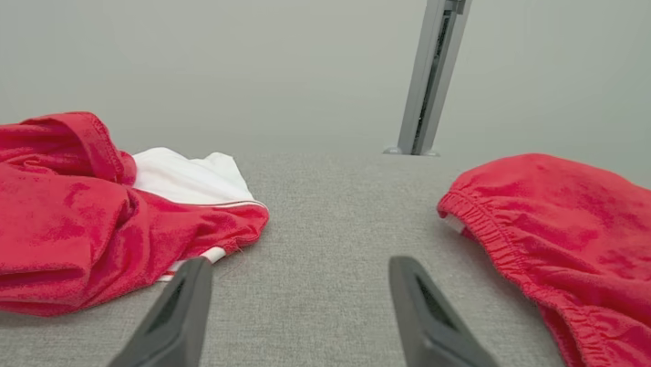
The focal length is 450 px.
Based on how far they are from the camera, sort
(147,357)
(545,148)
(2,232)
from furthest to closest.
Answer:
(545,148)
(2,232)
(147,357)

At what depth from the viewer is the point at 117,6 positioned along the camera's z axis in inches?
26.99

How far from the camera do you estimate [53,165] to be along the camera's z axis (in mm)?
261

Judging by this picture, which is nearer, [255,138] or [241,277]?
[241,277]

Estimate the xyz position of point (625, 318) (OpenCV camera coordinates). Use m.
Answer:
(0.156, 0.070, 0.234)

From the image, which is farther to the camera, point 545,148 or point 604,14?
point 545,148

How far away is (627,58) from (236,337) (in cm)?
85.0

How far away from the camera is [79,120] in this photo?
0.835 feet

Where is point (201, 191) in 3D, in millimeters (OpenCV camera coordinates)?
(-97, 6, 349)

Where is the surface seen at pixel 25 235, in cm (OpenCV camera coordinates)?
(-15.5, 2.7, 22.2)

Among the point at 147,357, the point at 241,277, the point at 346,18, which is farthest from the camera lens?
the point at 346,18

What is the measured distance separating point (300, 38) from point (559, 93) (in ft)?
1.529

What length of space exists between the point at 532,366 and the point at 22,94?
0.838 metres

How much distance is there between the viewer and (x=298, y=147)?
0.826m

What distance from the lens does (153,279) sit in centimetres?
25.1

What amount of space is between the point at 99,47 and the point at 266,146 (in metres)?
0.313

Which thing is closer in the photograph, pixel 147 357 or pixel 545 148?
pixel 147 357

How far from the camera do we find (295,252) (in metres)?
0.295

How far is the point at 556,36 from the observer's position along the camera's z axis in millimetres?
763

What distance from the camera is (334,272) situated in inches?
10.99

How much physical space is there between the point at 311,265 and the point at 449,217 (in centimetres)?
11.5

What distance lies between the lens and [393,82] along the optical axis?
0.782m

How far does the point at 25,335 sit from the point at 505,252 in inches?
10.65
